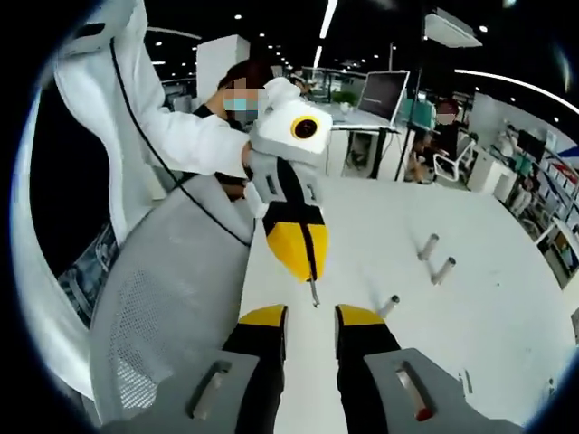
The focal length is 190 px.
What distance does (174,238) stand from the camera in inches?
9.43

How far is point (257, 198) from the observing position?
15.7 centimetres

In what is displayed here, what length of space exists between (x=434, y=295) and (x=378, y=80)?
83.3 cm

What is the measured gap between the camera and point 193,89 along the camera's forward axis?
8.685ft

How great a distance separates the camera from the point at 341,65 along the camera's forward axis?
331.6cm

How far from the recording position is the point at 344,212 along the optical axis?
1.546 feet

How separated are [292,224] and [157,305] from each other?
0.220m

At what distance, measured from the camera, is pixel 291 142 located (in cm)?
17.9

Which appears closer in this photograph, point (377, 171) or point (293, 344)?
point (293, 344)

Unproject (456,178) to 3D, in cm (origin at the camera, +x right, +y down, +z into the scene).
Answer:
(177.3, -48.3, 161.8)

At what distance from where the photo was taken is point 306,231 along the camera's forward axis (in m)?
0.161

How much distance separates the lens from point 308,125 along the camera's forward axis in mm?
168

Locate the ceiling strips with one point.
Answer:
(327, 18)

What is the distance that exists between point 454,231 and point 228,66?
401.4cm

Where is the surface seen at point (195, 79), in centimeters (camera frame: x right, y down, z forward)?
(-205.2, -275.5, 251.5)

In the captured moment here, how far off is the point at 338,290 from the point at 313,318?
6.6cm

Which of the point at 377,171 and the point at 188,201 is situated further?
the point at 377,171

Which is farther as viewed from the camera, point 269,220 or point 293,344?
point 293,344
